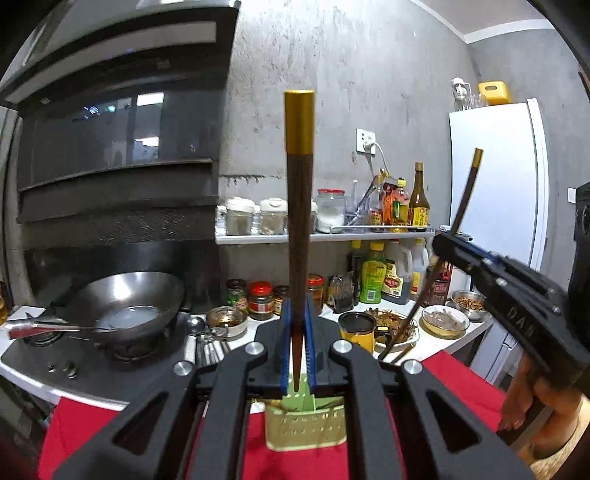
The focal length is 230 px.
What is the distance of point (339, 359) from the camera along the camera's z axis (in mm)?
76

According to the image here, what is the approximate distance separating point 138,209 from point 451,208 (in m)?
1.33

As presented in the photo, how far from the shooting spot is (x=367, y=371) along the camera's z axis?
0.218 ft

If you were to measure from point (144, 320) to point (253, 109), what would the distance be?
2.326ft

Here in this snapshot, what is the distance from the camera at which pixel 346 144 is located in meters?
0.73

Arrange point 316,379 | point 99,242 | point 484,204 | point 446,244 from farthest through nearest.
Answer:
point 484,204 > point 99,242 > point 446,244 > point 316,379

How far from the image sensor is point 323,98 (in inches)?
26.30

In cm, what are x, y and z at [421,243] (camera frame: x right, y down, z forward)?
(52.1, -2.4, 82.8)

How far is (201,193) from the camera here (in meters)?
0.61

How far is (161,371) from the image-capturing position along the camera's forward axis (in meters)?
0.40

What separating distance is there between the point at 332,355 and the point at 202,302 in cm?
71.8

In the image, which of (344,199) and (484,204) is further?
(484,204)

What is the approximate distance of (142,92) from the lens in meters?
0.43

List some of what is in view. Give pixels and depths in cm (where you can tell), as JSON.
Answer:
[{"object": "wok", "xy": [125, 307], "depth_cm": 52.9}, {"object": "pale green slotted utensil holder", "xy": [306, 425], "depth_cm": 25.0}, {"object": "white fridge", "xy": [498, 184]}, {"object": "yellow mug", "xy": [358, 329], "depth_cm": 44.5}, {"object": "red cloth", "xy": [74, 425]}, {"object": "dark wooden chopstick", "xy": [298, 221]}]

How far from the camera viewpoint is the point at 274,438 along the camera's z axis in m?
0.26

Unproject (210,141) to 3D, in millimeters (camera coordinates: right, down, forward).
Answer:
(-236, -300, 557)

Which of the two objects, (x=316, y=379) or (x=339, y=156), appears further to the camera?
(x=339, y=156)

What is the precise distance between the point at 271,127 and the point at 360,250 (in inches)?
20.66
